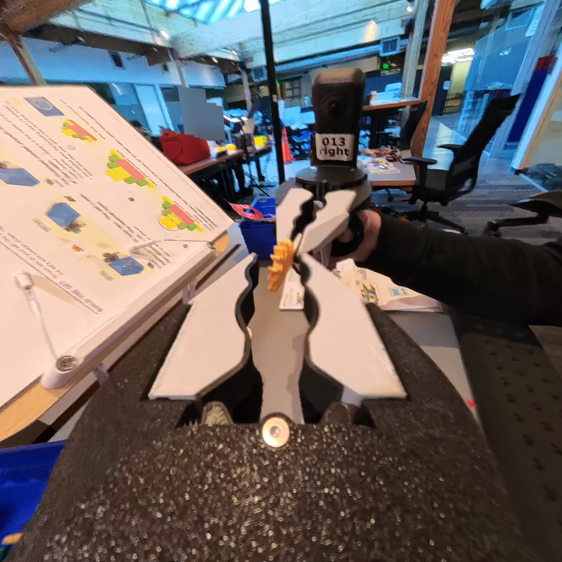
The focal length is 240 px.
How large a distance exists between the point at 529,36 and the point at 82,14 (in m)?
7.527

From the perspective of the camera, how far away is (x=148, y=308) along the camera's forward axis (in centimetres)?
23.9

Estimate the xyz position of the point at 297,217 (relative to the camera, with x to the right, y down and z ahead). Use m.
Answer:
(0.014, -0.053, 0.196)

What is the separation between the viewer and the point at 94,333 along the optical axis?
195 mm

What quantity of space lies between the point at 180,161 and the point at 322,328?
2.799 m

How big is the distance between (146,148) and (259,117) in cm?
505.5

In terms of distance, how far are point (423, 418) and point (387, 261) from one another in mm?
294

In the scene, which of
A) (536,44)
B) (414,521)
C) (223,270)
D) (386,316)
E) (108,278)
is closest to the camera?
(414,521)

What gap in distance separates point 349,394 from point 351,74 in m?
0.246

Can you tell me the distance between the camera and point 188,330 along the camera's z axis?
0.268ft

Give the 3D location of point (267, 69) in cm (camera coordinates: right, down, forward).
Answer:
(-7.2, -112.1, 125.0)

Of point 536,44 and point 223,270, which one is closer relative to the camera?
point 223,270

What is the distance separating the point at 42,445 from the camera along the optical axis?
0.665 feet

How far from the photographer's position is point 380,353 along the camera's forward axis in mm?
74

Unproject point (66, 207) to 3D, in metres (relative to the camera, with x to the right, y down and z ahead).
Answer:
(-0.226, -0.078, 0.249)

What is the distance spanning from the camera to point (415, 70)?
176.76 inches

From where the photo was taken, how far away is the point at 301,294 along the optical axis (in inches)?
18.95

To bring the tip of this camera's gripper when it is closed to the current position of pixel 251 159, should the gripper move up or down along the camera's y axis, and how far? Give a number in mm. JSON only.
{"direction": "up", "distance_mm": 1626}

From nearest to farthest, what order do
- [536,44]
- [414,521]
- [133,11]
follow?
1. [414,521]
2. [536,44]
3. [133,11]

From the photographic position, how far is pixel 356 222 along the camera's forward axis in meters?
0.225

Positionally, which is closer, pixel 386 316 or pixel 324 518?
pixel 324 518

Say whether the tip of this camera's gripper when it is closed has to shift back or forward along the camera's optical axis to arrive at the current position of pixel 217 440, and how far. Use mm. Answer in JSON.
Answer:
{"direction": "back", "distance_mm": 102}

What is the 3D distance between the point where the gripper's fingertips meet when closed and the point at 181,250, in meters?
0.204

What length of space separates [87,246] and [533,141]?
4.550 meters

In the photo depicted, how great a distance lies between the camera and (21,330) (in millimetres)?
185

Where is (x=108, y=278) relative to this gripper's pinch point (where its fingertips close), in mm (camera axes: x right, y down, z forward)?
(-176, 13, 89)
